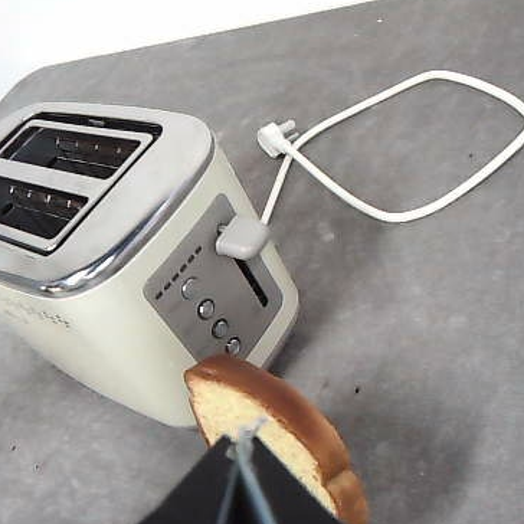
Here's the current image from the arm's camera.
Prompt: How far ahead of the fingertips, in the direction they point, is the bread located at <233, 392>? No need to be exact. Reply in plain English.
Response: The fingertips would come level with the bread located at <233, 392> after a forward move of 17cm.

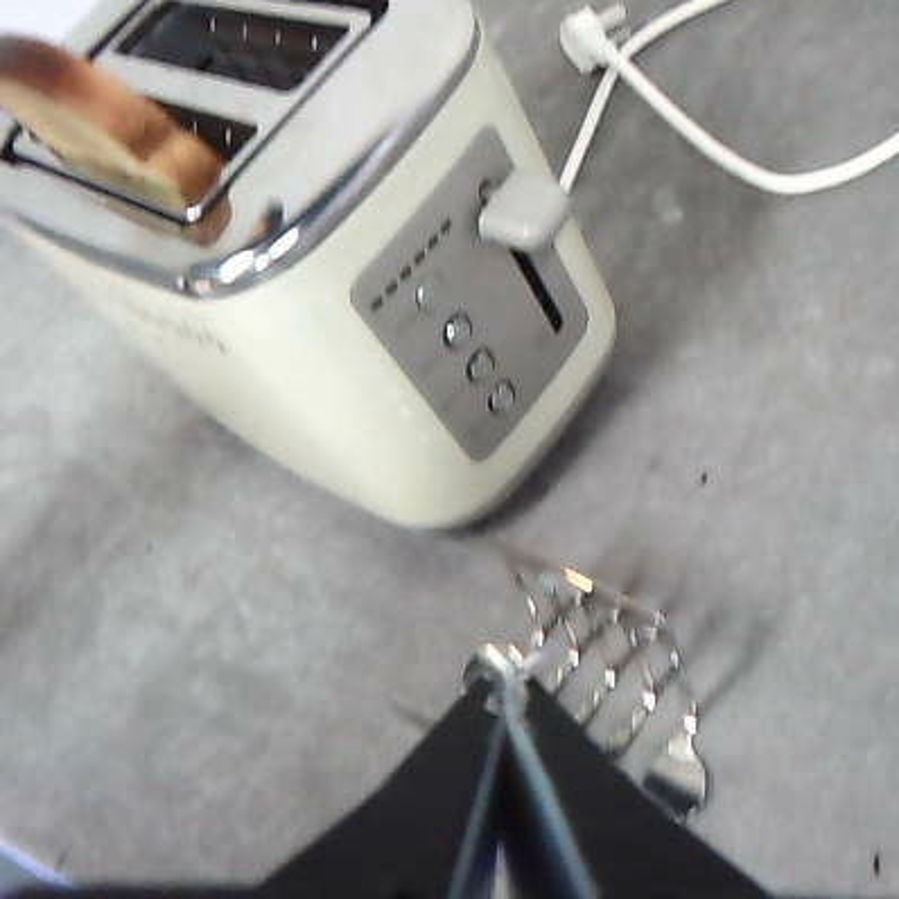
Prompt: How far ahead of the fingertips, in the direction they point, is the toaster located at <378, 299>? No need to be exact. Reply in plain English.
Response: The fingertips would come level with the toaster located at <378, 299> after a forward move of 24cm.

